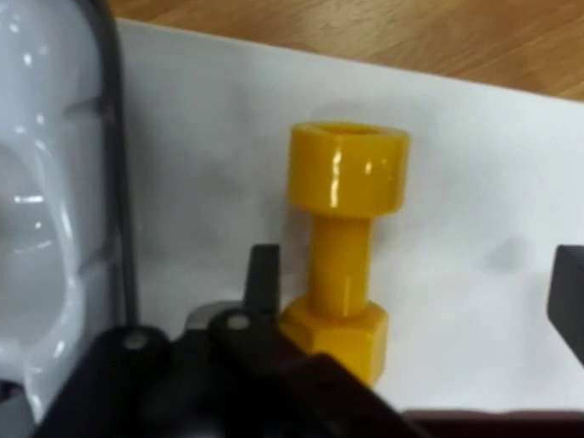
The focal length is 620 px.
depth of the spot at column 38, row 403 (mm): 120
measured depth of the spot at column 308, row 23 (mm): 265
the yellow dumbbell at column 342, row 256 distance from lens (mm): 155
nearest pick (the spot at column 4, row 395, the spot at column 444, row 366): spot at column 4, row 395
